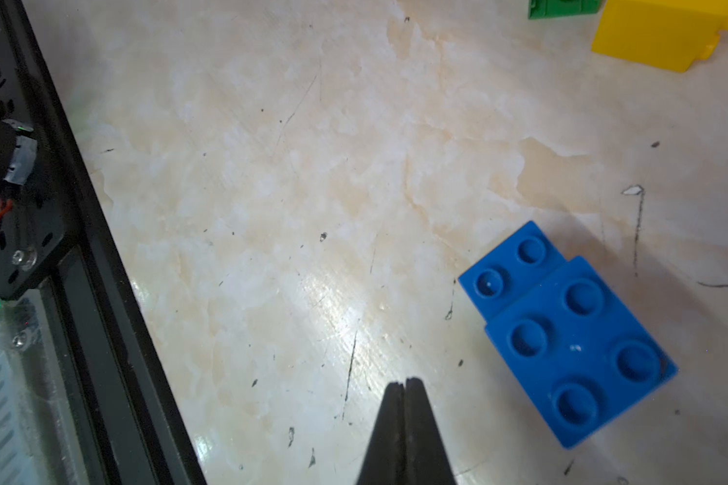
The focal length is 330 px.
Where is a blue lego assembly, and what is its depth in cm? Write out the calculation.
Pixel: (581, 353)
Opposite edges: (508, 364), (611, 291)
Apparent size = √((611 - 508)² + (364 - 291)²) = 126 px
Actual size ≈ 3.1 cm
Distance from the camera = focal length × actual size / apparent size = 330 × 3.1 / 126 = 8.1 cm
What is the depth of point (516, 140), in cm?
15.6
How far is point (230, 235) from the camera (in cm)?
19.3
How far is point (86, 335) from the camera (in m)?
0.207
